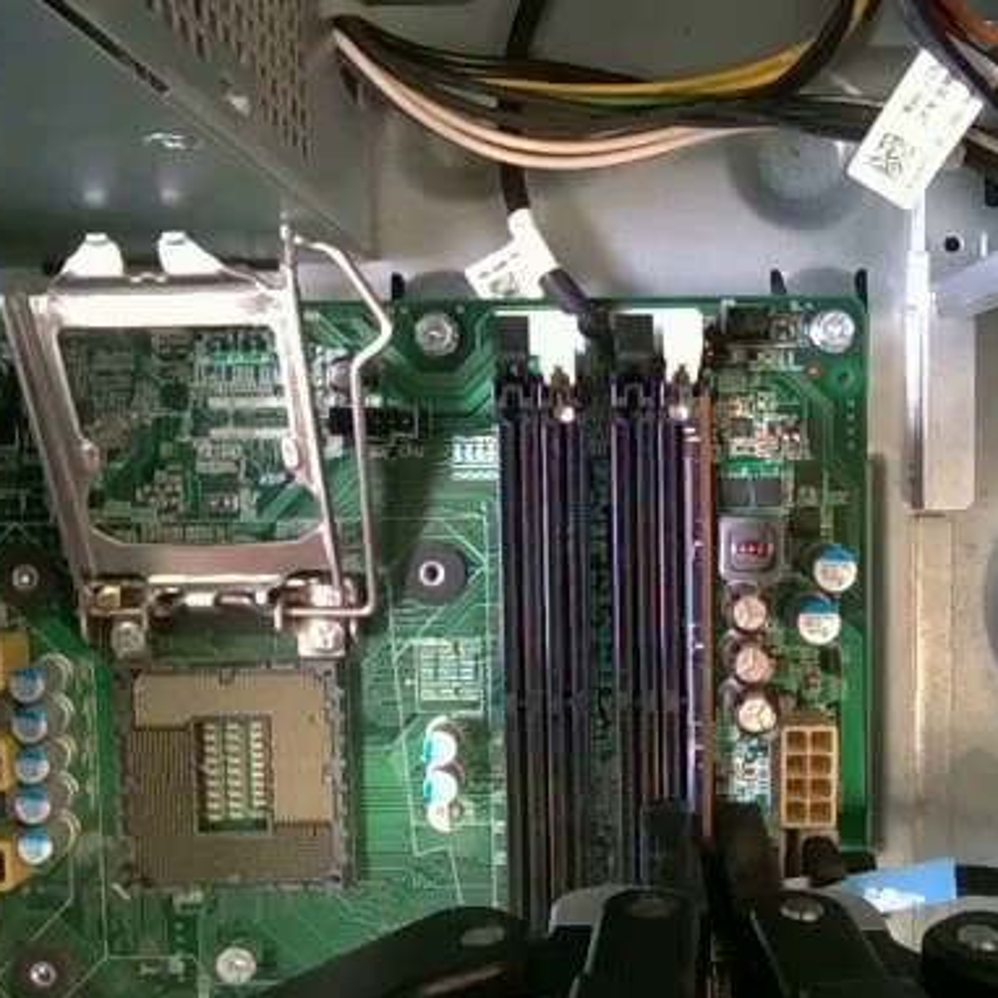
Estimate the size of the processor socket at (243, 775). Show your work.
Real size ≈ 4.0 cm
Edges: (124, 775), (343, 775)
Apparent size = 343 − 124 = 219 px
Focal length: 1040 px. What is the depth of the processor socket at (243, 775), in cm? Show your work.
Depth = focal length × real size ÷ apparent size = 1040 × 4.0 ÷ 219 = 19.0 cm
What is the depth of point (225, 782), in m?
0.19
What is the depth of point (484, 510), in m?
0.19
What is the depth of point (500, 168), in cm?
18.9
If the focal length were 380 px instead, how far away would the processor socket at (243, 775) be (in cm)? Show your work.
Depth = focal length × real size ÷ apparent size = 380 × 4.0 ÷ 219 = 6.9 cm
